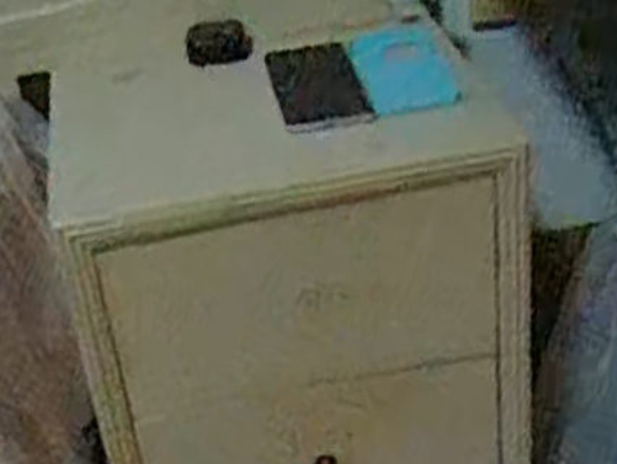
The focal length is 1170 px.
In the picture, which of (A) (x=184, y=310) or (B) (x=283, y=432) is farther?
(B) (x=283, y=432)

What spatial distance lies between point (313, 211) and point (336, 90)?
15.0 centimetres

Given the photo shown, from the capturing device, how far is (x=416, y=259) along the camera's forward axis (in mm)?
898

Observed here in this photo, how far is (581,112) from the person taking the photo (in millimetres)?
1226

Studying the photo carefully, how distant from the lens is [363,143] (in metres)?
0.935

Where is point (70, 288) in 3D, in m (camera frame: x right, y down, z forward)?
(-0.181, 0.043, 0.886)

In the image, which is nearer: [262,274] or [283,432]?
[262,274]

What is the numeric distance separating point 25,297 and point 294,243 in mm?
214

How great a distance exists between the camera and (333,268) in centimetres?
90.0

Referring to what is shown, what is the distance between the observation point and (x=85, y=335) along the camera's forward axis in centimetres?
91.8

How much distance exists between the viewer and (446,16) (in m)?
1.103

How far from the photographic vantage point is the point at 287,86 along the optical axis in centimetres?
99.9

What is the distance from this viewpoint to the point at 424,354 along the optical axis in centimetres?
95.7

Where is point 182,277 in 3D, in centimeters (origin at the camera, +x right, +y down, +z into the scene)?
(-9.7, 3.5, 89.4)

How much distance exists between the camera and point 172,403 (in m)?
0.975

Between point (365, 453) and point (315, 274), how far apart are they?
0.645 ft

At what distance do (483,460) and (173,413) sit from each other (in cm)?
27.1

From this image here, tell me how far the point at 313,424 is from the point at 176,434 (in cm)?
11.8

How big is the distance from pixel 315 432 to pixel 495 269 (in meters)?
0.230

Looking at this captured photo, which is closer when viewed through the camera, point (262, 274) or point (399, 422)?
point (262, 274)

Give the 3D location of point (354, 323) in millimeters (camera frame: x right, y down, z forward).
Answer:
(37, 74, 941)
